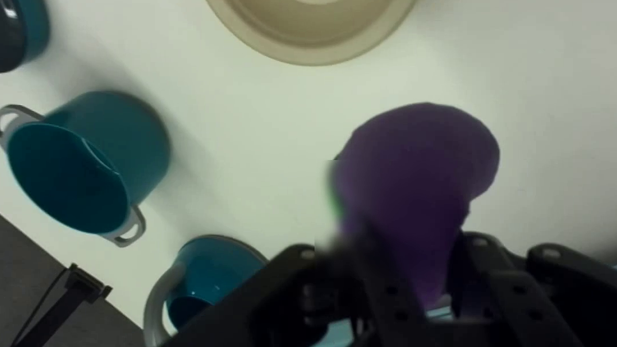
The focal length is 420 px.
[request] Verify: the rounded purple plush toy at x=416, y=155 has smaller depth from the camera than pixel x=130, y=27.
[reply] yes
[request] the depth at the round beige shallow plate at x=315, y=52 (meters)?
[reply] Around 0.289 meters.
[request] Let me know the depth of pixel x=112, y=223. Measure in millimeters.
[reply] Approximately 401 millimeters.
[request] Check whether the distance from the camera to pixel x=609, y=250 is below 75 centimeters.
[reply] yes
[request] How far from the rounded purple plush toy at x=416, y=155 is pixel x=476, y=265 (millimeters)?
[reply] Straight line: 39 millimeters.
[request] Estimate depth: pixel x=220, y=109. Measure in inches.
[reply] About 14.9 inches from the camera.
